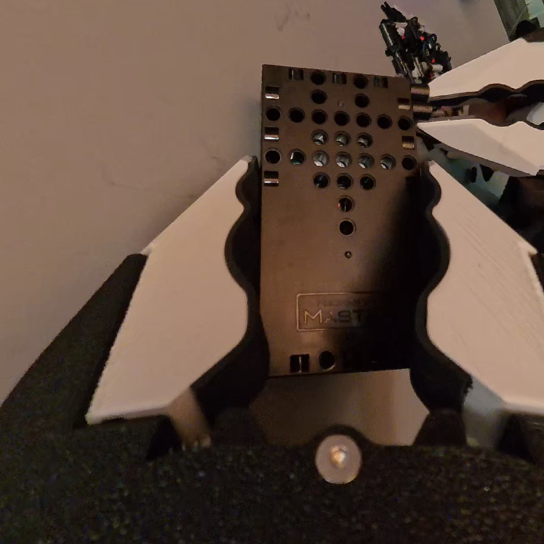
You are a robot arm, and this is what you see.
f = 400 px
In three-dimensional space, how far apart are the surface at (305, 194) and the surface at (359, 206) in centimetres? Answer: 1.8
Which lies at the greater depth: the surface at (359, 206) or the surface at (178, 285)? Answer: surface at (359, 206)
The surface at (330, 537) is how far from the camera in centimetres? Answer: 5.1
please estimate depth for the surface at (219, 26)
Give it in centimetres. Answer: 15.1
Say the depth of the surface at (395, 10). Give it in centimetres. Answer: 25.1
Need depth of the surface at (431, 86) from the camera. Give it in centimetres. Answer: 15.3
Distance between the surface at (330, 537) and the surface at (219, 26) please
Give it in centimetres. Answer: 16.4
